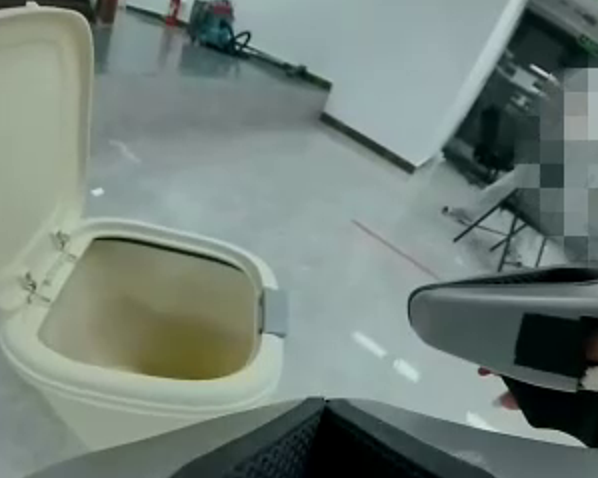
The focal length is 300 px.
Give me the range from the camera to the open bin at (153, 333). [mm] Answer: 471 mm
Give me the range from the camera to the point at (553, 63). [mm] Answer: 3162 mm
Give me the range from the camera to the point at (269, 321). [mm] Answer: 310 mm
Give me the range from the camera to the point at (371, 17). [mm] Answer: 2244 mm
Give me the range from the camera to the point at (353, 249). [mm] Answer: 1220 mm
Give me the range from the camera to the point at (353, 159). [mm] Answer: 2227 mm
